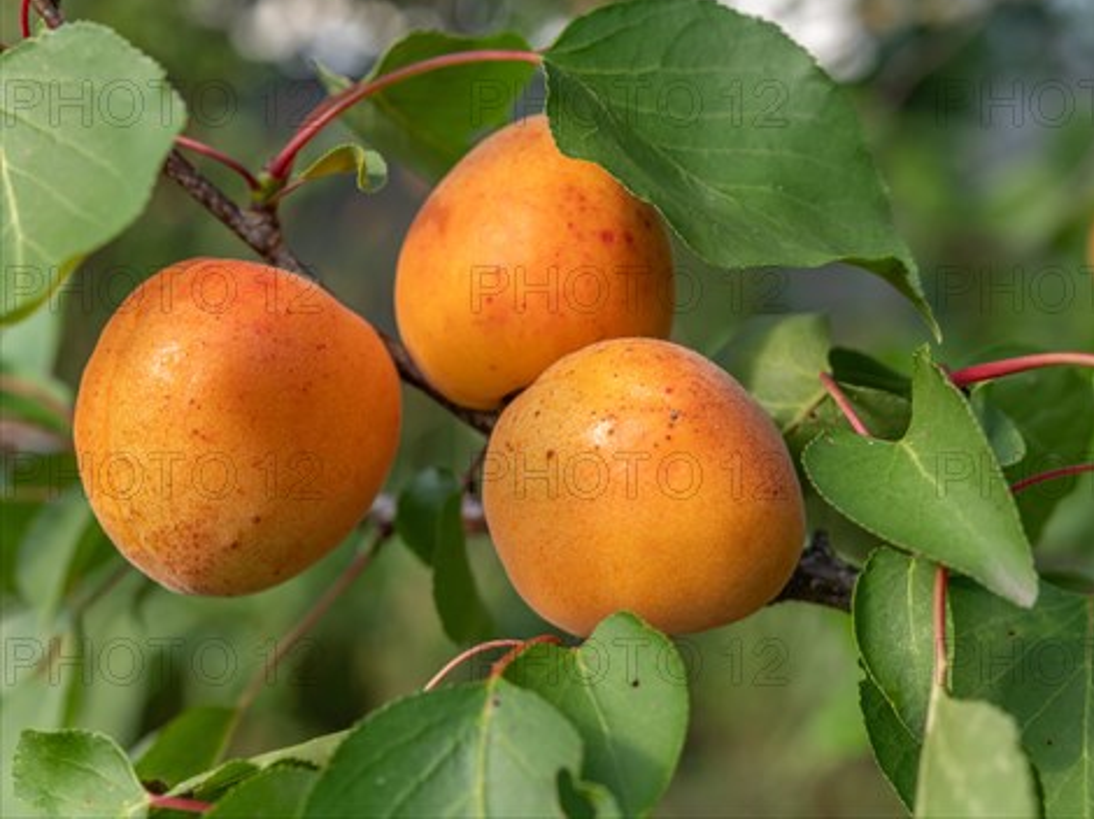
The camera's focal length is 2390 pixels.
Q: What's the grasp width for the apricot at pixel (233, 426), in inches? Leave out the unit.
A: 1.8
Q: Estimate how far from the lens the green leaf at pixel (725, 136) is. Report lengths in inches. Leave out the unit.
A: 13.7
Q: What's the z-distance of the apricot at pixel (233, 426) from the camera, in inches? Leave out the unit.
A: 12.6
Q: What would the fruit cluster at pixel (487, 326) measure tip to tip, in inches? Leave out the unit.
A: 3.8
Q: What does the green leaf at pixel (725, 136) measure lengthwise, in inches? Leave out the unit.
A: 2.6
